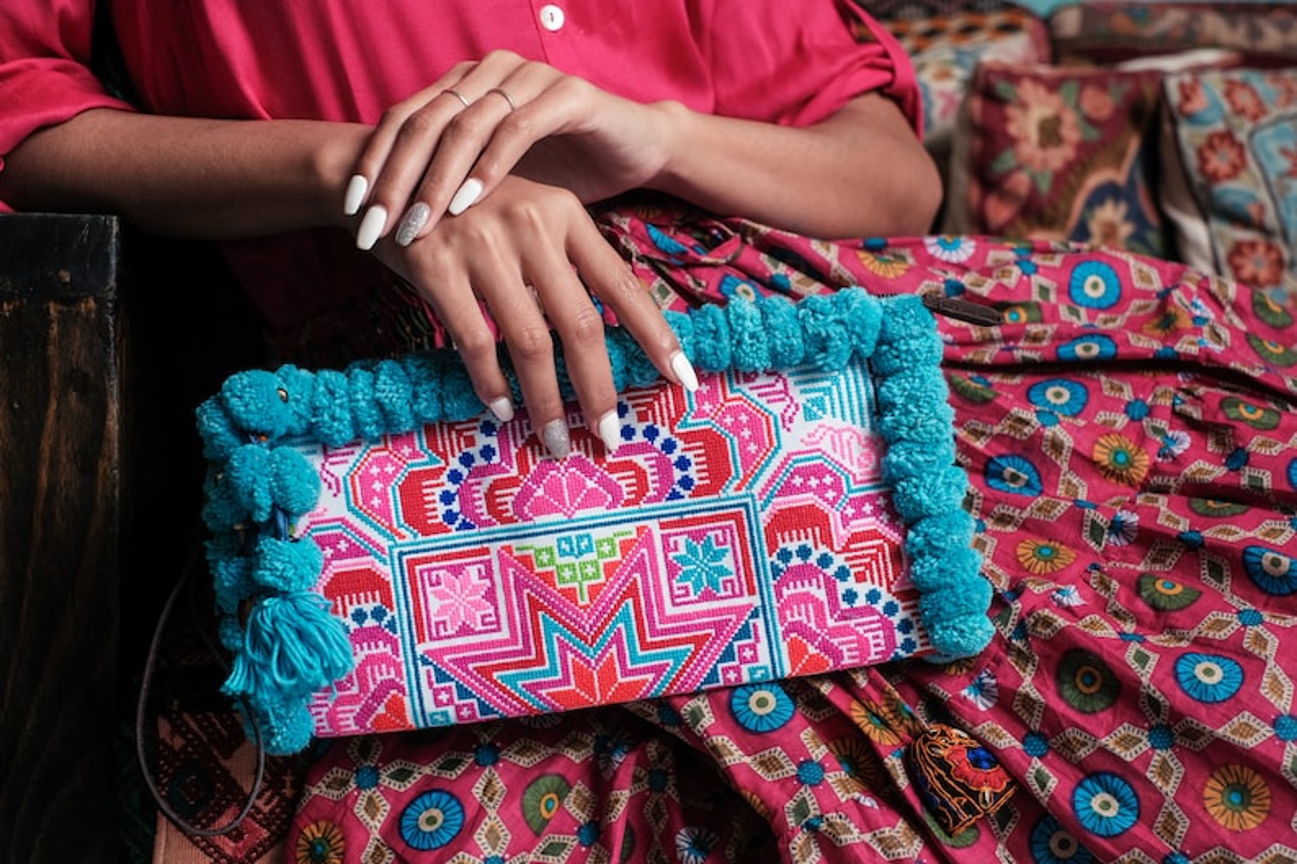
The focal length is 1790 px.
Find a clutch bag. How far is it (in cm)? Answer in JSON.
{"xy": [590, 538], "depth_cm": 73.1}
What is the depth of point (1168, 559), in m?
0.771
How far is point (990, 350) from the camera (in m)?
0.850
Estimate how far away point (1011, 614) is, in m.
0.750
